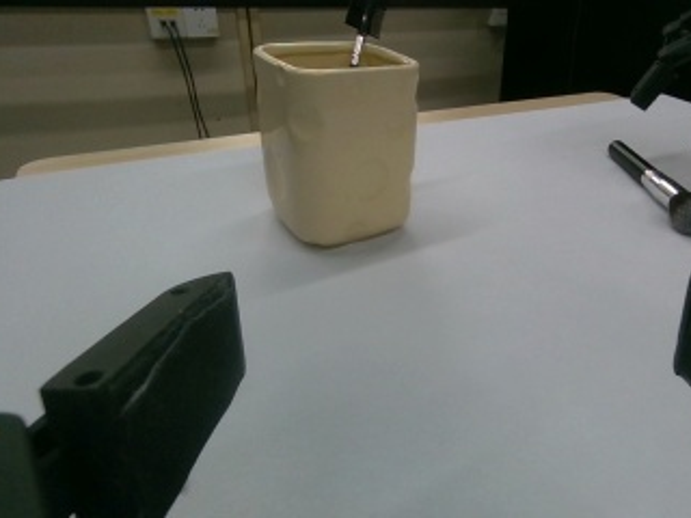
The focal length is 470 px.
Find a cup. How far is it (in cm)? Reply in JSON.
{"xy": [337, 111], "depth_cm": 24.8}
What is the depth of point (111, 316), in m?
0.238
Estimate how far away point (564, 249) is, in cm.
31.7
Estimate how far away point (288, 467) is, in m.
0.176
